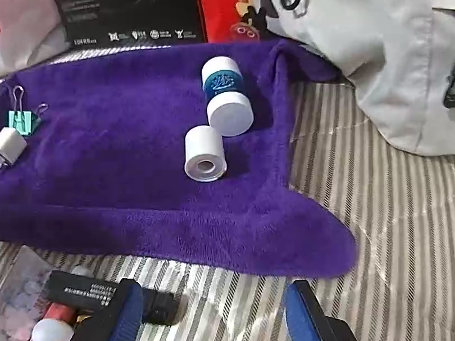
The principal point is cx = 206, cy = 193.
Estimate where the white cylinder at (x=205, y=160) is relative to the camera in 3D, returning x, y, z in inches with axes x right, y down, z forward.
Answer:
[-0.2, -1.1, 9.4]
